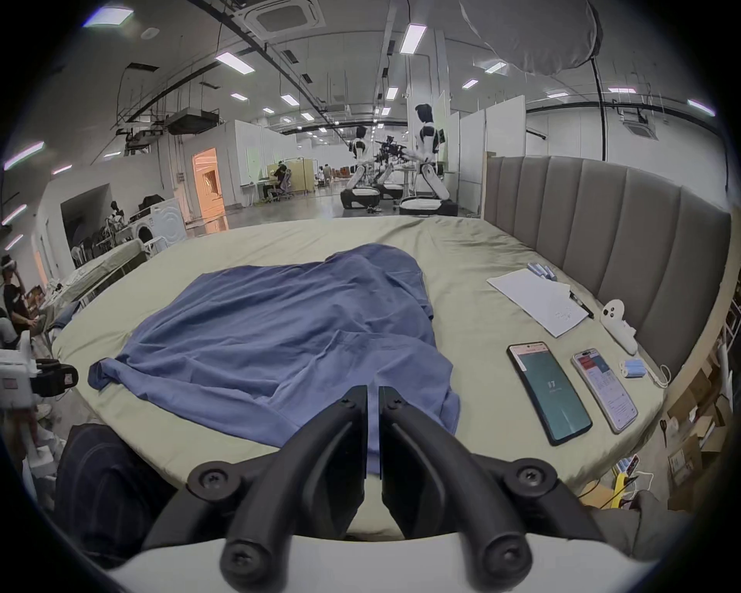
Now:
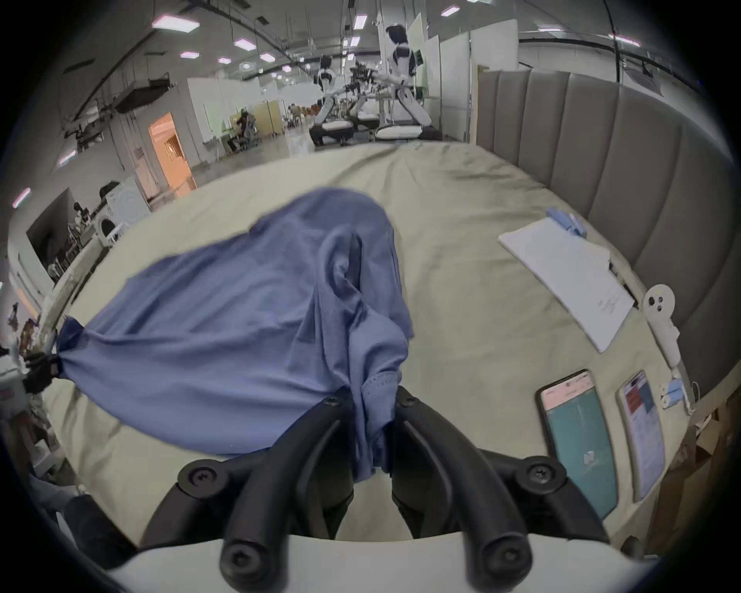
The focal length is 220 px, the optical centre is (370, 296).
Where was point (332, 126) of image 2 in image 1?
[361, 192]
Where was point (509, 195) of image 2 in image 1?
[501, 256]
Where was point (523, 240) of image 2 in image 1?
[504, 281]
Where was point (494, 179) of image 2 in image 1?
[492, 245]
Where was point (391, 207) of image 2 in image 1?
[420, 260]
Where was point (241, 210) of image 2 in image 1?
[308, 249]
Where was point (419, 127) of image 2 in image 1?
[438, 201]
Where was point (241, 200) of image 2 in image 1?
[304, 243]
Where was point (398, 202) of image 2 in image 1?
[424, 258]
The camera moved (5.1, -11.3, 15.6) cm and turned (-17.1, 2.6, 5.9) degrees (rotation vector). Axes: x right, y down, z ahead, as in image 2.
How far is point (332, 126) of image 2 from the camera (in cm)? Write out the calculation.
In image 1: (361, 192)
Lens distortion: too large to triangulate
Estimated depth ≈ 280.6 cm
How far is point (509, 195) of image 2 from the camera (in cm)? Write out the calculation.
In image 1: (501, 256)
Lens distortion: too large to triangulate
Estimated depth ≈ 37.3 cm
